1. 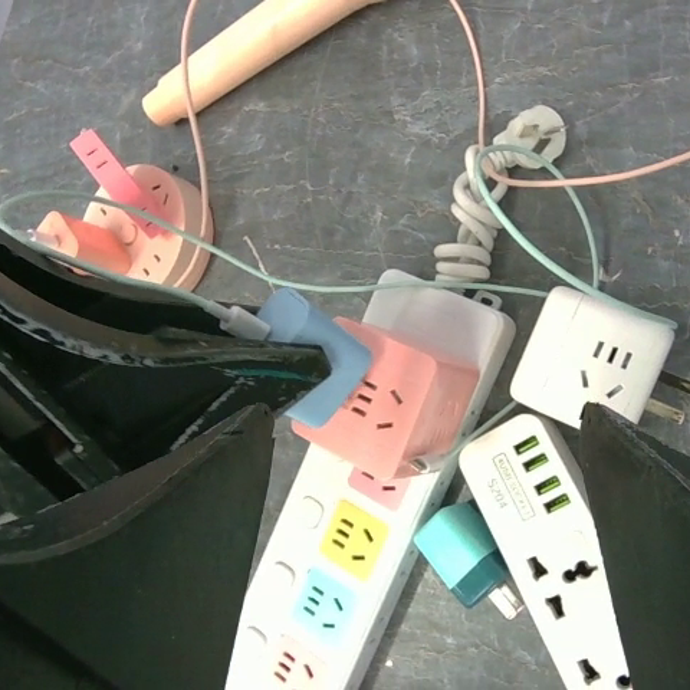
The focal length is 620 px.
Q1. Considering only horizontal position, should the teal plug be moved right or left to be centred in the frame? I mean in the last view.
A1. Left

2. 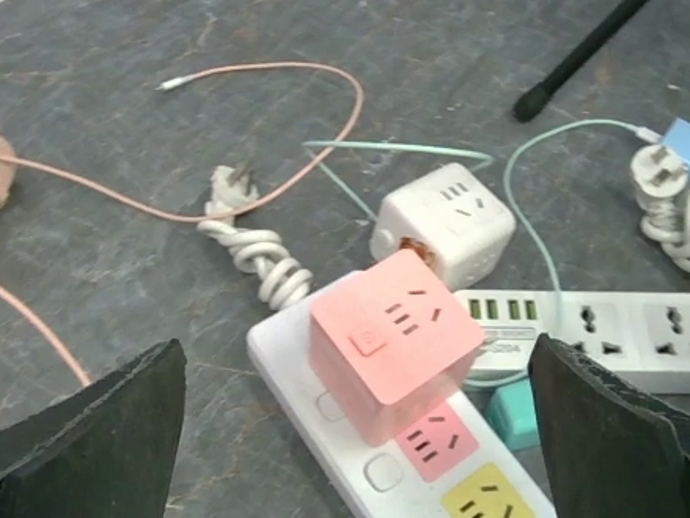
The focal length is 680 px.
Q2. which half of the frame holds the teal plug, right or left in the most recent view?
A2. Right

